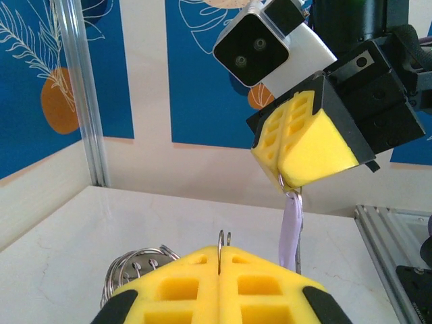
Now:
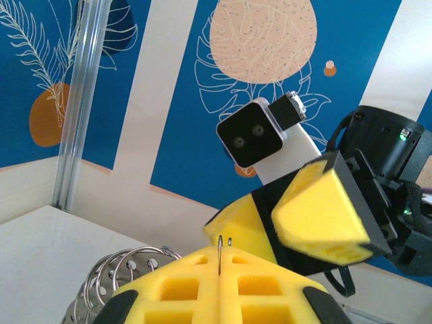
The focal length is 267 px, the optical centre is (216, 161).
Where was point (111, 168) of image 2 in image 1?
[132, 137]
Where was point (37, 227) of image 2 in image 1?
[86, 205]
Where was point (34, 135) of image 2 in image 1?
[53, 125]
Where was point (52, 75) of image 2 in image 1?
[47, 62]
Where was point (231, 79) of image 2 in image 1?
[220, 10]
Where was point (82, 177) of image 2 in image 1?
[110, 153]
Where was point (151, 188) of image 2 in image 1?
[175, 146]
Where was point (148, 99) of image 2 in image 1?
[145, 58]
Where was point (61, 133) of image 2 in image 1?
[76, 117]
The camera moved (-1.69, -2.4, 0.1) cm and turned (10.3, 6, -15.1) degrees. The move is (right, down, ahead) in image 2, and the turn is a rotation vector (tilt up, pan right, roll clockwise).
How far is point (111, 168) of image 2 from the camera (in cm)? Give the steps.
Match in image 1: (132, 137)
Lens distortion: small
Corrected for the turn = (132, 137) rotated by (-10.3, -6, 15.1) degrees = (104, 159)
Parallax in y = 159 − 168 = -9 px, too small to triangulate
Depth ≈ 71.7 cm
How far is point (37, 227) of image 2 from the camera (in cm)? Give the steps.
Match in image 1: (86, 205)
Lens distortion: small
Corrected for the turn = (86, 205) rotated by (-10.3, -6, 15.1) degrees = (29, 216)
Parallax in y = 216 − 227 = -11 px
Pixels from centre = 216 − 161 = 55 px
Depth = (focal length × move down − pixels from centre × move ahead) ÷ parallax = (267 × (-2.4) − 55 × 0.1) ÷ (-11) = (-640.8 − 5.5) ÷ (-11) = -646.3 ÷ (-11) = 58.8 cm
